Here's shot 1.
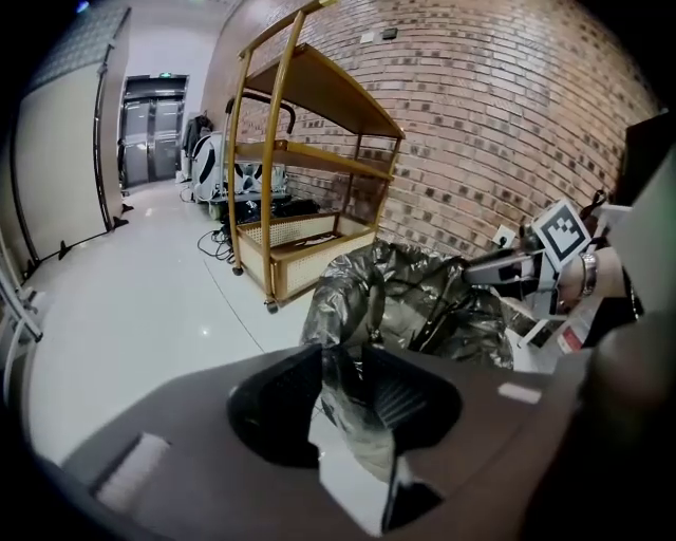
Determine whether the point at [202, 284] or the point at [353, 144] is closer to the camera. The point at [202, 284] is the nearer one.
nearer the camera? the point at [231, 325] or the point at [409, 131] The nearer one is the point at [231, 325].
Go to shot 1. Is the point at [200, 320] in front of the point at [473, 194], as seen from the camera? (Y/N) Y
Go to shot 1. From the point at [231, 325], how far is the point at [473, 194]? 1061mm or so.
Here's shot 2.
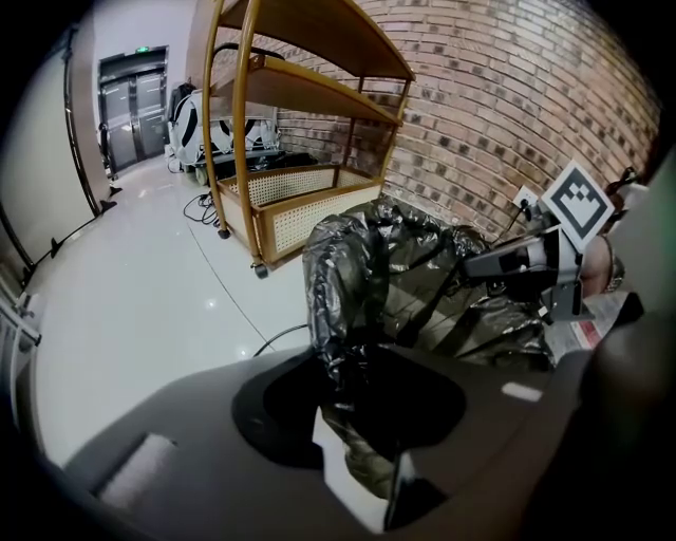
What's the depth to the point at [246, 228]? Its depth is about 312mm.
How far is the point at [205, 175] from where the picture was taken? I'd say 738mm.
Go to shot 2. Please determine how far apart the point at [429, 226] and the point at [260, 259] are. My estimate is 379mm.
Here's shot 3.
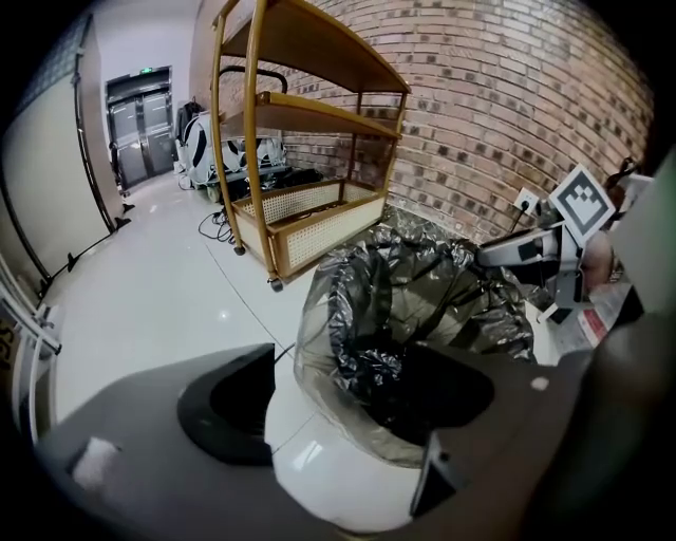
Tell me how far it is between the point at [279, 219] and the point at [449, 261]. I'd say 647mm.
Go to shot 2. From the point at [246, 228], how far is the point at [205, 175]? The distance is about 921mm.
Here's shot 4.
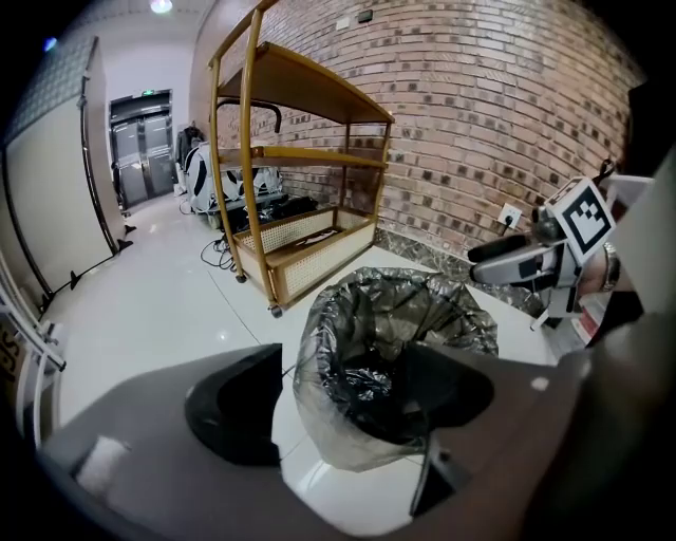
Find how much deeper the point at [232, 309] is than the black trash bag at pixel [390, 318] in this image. by 198mm
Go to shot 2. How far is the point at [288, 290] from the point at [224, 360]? Best guess: 219mm.
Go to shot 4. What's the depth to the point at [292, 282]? That's 465mm.
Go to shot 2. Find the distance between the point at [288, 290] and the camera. Looks like 397mm.
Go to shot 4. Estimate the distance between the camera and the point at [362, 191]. Approximately 861mm.
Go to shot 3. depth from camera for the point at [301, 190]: It's roughly 666mm from the lens.
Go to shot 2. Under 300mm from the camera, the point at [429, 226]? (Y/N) Y
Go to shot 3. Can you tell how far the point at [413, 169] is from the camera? 652mm, roughly.
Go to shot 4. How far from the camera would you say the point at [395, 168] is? About 700mm from the camera.
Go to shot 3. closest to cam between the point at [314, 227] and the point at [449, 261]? It looks like the point at [449, 261] is nearer.
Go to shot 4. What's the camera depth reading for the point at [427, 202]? Maybe 687mm.
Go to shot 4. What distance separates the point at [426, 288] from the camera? It's roughly 247mm from the lens.
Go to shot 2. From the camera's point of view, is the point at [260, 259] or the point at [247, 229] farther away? The point at [260, 259] lies farther out.
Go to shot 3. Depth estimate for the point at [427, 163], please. 599mm.
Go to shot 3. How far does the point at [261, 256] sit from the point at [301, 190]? Around 380mm, point to point.
